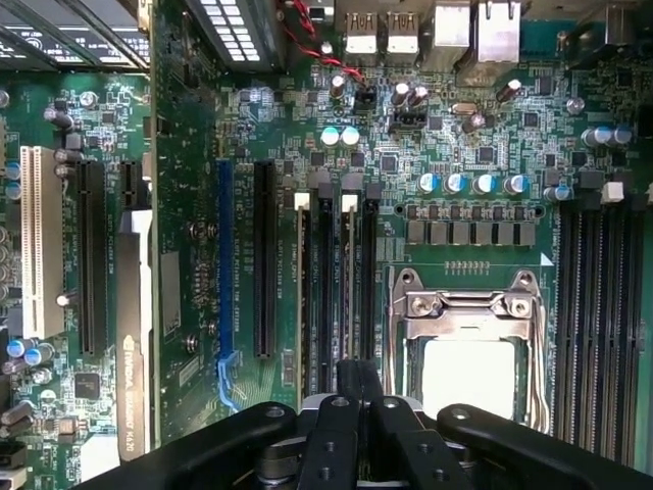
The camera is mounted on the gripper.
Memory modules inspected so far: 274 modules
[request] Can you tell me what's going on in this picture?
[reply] A black robotic gripper is reaching in over a green computer motherboard. The board has a metal-framed processor socket, several long memory and expansion slots, and many small capacitors. A graphics card stands upright towards the left, and metal connector ports line the top edge.
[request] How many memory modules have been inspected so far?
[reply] 274 modules
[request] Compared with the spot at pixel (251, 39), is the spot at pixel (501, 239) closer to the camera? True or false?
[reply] false
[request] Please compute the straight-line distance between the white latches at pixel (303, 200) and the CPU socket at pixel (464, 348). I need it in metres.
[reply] approx. 0.101 meters
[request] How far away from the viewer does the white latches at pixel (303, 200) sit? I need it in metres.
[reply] approx. 0.171 meters
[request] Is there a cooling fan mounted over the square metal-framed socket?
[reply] No, there isn't.
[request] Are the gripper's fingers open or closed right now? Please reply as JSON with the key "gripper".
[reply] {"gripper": "closed"}
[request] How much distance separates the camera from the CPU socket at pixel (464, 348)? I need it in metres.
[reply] approx. 0.186 meters
